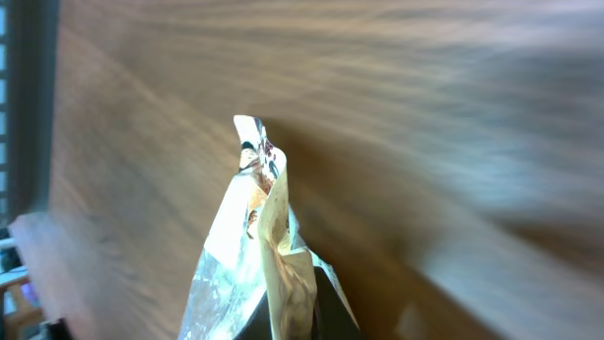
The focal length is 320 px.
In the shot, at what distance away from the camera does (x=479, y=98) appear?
0.356ft

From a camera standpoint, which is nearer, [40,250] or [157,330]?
[157,330]

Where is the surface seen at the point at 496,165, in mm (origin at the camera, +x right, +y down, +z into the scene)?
(65, -2, 107)

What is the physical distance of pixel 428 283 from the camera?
0.124 m

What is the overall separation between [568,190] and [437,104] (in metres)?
0.048

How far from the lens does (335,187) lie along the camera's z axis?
0.147m

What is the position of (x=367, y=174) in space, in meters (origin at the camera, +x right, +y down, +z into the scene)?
(0.028, 0.002, 0.137)

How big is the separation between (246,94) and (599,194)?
15.3 centimetres

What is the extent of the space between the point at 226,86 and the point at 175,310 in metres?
0.173

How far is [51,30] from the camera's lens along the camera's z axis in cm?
35.9

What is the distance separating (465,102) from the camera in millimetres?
111

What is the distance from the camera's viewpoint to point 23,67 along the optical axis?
0.347 m

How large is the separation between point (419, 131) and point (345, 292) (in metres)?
0.079

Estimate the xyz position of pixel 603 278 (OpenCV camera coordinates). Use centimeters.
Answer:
(8.8, 3.2, 9.3)

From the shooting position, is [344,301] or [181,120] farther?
[181,120]

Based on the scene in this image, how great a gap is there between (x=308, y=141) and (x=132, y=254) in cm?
21.8

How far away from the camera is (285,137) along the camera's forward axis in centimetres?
16.3

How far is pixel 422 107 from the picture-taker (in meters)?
0.121

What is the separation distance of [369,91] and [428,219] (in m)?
0.056

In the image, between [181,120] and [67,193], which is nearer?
[181,120]

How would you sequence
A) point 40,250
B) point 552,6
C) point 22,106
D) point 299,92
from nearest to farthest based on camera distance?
point 552,6, point 299,92, point 22,106, point 40,250

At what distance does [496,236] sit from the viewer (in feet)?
0.356

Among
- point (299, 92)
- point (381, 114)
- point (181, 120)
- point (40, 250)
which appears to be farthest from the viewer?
point (40, 250)
